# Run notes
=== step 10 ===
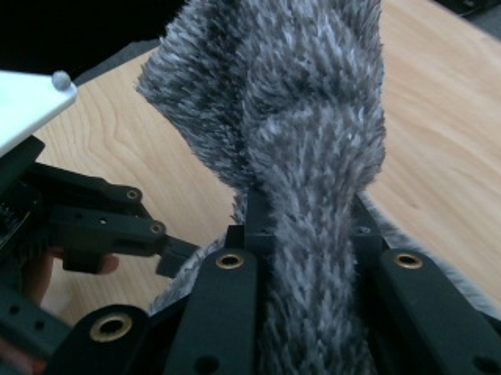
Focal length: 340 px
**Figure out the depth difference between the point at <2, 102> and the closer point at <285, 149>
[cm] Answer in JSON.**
{"value_cm": 2.6}

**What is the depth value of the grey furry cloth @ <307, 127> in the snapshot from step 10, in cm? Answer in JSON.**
{"value_cm": 7.8}

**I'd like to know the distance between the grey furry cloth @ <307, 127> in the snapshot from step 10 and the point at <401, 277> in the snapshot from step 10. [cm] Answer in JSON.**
{"value_cm": 3.8}

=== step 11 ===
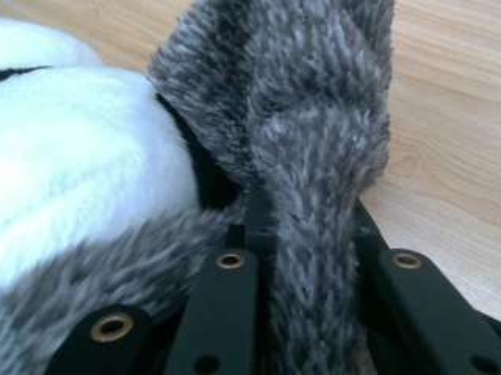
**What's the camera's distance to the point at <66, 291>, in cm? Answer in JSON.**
{"value_cm": 7.7}

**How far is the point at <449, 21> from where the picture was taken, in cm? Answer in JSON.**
{"value_cm": 20.4}

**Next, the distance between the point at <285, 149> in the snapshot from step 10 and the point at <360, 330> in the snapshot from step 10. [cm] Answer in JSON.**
{"value_cm": 4.2}

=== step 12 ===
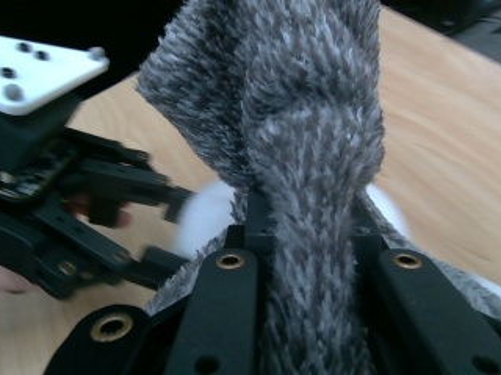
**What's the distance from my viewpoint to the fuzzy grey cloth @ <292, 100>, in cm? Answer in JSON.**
{"value_cm": 8.0}

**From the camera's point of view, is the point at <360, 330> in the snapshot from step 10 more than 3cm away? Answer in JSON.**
{"value": true}

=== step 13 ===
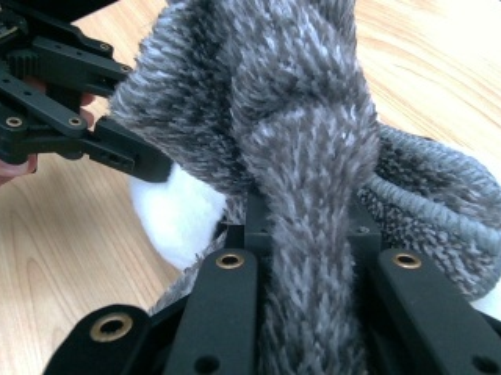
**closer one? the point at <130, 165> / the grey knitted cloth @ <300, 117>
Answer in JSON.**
{"value": "grey knitted cloth @ <300, 117>"}

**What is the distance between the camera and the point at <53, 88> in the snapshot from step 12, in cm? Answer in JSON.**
{"value_cm": 14.4}

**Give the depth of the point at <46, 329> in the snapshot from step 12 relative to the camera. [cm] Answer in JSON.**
{"value_cm": 26.8}

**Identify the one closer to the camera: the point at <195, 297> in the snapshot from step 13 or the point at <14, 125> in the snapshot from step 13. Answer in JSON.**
{"value": "point at <195, 297> in the snapshot from step 13"}

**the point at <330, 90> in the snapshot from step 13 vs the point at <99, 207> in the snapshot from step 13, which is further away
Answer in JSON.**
{"value": "point at <99, 207> in the snapshot from step 13"}

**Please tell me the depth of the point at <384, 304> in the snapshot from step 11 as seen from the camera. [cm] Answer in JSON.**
{"value_cm": 6.4}

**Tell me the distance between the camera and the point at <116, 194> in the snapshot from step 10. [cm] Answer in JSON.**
{"value_cm": 17.0}

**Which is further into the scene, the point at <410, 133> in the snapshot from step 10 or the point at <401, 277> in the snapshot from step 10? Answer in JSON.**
{"value": "point at <410, 133> in the snapshot from step 10"}

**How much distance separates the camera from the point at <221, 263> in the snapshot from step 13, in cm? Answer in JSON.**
{"value_cm": 7.3}

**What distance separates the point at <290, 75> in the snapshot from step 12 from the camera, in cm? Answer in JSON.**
{"value_cm": 7.7}

